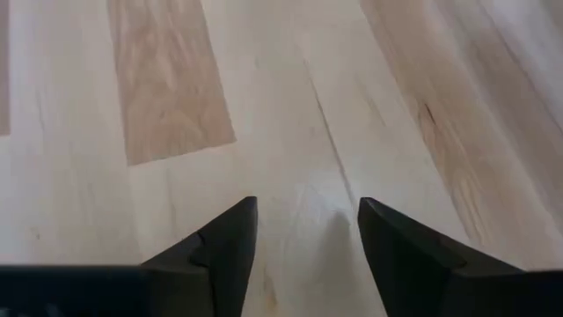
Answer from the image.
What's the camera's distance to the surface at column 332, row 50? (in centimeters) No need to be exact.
That's 15 cm.
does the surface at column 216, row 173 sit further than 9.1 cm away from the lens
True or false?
true
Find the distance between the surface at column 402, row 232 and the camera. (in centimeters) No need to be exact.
Roughly 7 cm.
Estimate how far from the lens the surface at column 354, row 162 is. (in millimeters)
About 128 mm from the camera.
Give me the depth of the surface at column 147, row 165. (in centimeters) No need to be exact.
12 cm.
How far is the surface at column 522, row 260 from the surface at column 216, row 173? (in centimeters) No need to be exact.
It comes to 14 cm.
